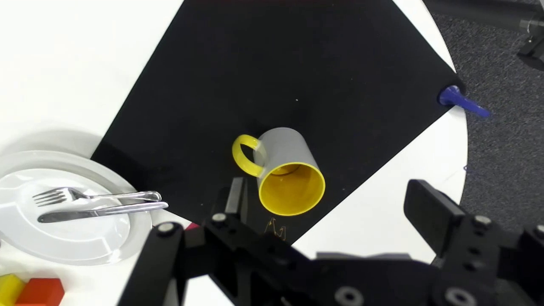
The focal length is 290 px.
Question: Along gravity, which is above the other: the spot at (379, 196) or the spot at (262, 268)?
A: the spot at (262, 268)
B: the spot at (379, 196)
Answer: A

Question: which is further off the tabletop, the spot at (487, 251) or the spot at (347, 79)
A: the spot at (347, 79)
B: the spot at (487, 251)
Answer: B

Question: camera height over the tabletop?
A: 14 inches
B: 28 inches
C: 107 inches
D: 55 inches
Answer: A

